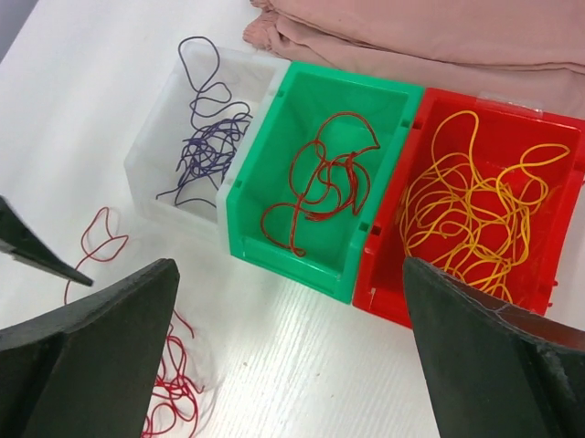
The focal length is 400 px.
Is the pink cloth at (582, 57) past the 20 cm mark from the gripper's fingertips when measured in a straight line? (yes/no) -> yes
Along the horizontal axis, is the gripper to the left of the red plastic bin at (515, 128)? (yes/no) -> yes
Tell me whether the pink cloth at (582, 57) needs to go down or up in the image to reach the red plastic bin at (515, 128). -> down
